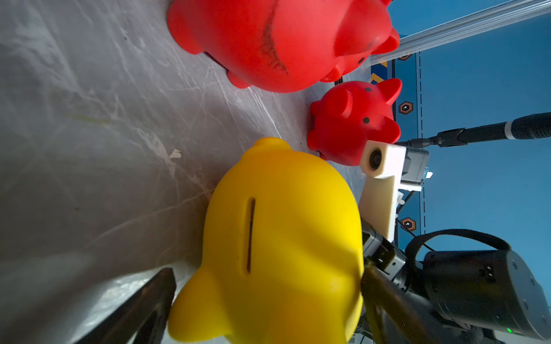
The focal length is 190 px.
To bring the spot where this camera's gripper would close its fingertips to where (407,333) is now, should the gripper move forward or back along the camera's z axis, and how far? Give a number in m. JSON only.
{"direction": "back", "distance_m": 0.027}

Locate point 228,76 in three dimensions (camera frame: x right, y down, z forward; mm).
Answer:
(-33, -71, 158)

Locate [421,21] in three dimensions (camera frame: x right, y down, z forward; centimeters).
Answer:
(50.3, -45.9, 63.7)

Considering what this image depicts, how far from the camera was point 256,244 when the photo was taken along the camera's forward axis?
0.084 m

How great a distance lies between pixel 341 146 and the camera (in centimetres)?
24.2

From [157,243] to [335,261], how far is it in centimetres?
10.0

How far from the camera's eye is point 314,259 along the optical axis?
82 millimetres

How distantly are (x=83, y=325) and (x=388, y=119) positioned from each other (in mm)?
286

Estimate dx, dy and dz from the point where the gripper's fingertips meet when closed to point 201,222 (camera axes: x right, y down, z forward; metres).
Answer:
(-0.049, -0.015, 0.043)

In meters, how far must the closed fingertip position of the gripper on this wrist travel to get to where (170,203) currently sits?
0.074

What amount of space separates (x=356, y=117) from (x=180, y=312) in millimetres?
228

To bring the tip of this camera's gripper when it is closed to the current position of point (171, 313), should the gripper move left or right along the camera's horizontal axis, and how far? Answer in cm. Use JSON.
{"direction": "left", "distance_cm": 4.3}

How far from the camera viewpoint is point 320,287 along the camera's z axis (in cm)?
7.9

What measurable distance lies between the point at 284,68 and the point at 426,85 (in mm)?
820

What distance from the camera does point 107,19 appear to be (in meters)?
0.097

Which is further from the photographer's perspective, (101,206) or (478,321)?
(478,321)

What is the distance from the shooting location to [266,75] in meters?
0.124

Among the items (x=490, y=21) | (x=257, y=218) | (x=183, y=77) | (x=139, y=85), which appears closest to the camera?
(x=257, y=218)

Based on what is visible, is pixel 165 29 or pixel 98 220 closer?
pixel 98 220

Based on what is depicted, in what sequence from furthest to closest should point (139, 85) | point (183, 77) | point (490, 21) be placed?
1. point (490, 21)
2. point (183, 77)
3. point (139, 85)

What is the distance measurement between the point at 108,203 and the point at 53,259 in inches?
1.08

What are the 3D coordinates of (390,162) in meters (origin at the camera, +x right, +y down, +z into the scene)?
(0.110, -0.006, 0.175)

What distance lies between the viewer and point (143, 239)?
4.28 inches

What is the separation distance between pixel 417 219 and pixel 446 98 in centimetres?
39.5

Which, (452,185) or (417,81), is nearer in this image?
(452,185)

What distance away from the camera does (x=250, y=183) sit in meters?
0.094

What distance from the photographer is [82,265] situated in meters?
0.089
